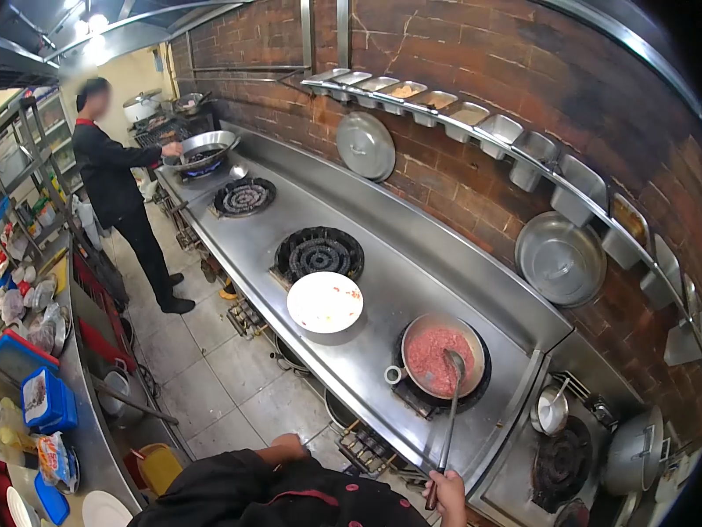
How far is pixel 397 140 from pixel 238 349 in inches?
56.13

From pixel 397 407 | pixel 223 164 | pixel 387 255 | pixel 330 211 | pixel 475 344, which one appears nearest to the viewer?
pixel 397 407

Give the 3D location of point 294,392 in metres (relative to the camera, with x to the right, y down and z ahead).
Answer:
(-0.308, 0.728, 1.381)

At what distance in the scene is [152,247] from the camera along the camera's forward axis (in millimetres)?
1353

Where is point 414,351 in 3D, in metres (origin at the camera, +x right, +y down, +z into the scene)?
(0.192, 0.255, 0.751)

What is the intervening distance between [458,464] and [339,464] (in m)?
0.836

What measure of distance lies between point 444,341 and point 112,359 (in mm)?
1657

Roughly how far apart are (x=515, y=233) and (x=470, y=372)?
0.460 metres

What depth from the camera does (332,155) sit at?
1207 mm

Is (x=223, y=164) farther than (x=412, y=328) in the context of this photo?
Yes

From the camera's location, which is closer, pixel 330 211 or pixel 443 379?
pixel 443 379

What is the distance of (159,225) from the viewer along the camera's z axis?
7.141 feet

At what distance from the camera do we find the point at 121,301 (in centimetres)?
153.7

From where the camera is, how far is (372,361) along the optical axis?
2.526 ft

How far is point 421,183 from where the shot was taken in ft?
3.102

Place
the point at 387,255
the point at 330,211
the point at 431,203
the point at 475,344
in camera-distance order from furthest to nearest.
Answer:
the point at 330,211 → the point at 387,255 → the point at 431,203 → the point at 475,344

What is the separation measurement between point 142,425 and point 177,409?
0.277 meters

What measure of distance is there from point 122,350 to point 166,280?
60.2cm

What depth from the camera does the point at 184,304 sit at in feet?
5.342

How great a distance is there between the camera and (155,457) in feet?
2.344

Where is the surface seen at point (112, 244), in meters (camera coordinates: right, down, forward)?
(-2.395, -0.234, 1.933)

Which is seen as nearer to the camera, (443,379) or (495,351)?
(443,379)

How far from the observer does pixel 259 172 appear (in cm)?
149.3
